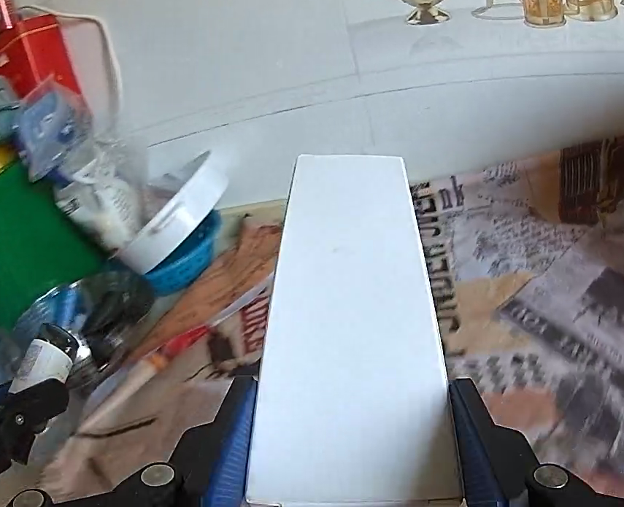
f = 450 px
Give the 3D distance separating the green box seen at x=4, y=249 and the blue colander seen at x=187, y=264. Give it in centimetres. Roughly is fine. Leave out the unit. 24
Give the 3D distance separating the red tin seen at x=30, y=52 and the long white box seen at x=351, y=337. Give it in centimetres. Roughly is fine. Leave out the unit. 63
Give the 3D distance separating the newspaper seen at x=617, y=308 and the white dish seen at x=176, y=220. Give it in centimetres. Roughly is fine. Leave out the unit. 47
